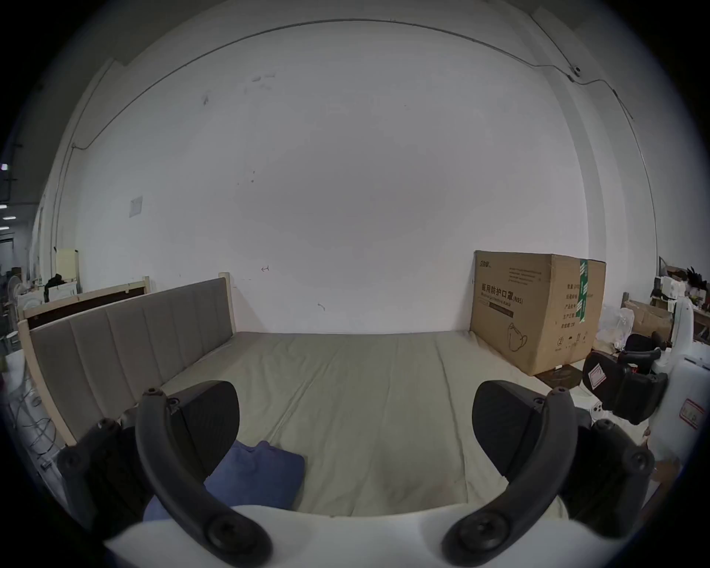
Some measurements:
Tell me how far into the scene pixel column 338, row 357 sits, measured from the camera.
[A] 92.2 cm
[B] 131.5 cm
A
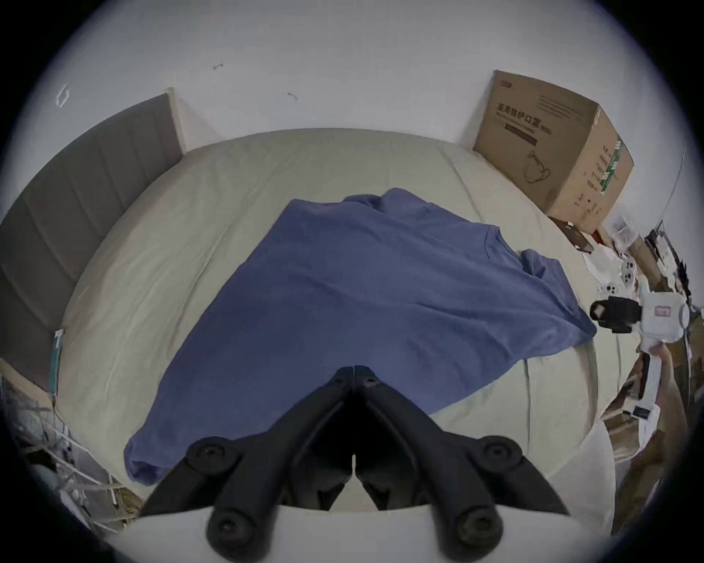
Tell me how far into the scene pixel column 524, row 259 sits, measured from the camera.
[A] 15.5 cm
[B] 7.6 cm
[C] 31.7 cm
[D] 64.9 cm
C
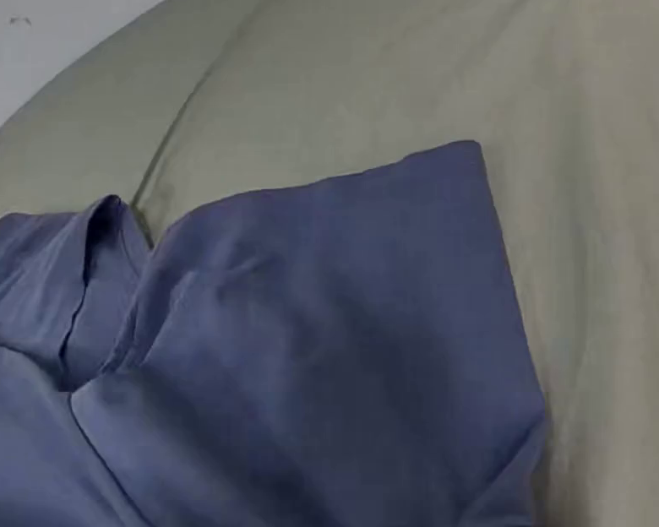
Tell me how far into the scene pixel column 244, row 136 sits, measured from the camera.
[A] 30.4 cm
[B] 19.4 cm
A
